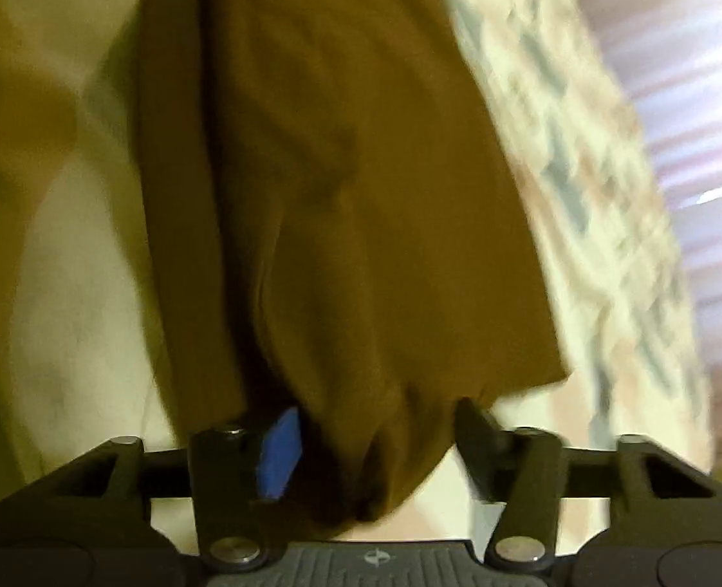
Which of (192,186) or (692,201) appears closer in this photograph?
(192,186)

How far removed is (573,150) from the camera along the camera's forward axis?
599 mm

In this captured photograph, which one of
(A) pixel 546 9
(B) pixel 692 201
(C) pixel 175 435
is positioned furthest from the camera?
(B) pixel 692 201

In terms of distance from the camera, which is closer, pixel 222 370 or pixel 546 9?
pixel 222 370

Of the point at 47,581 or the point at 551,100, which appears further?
the point at 551,100

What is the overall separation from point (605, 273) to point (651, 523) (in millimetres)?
554

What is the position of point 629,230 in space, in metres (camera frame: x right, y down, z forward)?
(0.440, -0.106, 0.694)

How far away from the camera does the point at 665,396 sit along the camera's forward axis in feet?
2.015

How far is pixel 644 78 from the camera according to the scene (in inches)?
60.07

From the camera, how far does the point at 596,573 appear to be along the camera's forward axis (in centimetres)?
4.9

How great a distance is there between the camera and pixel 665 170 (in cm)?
157.4

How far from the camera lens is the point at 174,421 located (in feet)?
0.472

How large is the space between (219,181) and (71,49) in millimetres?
89

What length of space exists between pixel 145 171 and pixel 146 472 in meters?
0.122

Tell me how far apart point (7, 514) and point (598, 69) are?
51.12 inches

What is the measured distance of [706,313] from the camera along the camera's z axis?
156.9 cm

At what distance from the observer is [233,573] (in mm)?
53

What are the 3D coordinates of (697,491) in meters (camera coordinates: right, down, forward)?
(0.060, 0.035, 0.064)

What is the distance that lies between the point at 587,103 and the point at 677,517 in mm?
889

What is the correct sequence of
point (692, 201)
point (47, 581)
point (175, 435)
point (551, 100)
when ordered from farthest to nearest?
point (692, 201)
point (551, 100)
point (175, 435)
point (47, 581)

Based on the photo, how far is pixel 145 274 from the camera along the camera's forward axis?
0.520ft

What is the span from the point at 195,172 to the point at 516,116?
0.414 metres

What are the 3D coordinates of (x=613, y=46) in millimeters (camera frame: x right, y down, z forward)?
(1024, -1023, 1567)
